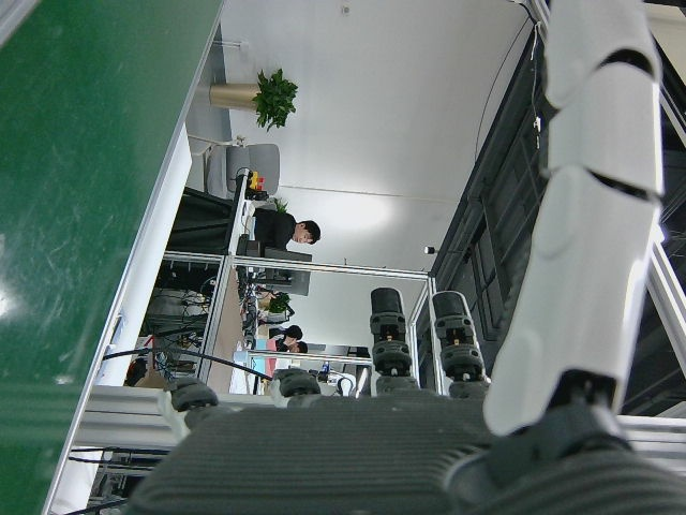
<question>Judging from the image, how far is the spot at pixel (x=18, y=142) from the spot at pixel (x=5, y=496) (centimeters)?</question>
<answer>~21.2 centimeters</answer>
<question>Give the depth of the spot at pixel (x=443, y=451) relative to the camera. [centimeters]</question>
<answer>~11.0 centimeters</answer>
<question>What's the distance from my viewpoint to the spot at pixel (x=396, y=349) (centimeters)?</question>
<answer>~23.4 centimeters</answer>
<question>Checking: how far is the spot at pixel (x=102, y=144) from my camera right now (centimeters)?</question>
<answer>~39.1 centimeters</answer>
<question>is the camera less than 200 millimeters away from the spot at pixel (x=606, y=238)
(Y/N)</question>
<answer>Y</answer>
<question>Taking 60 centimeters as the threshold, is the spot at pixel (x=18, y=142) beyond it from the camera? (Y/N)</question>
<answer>N</answer>
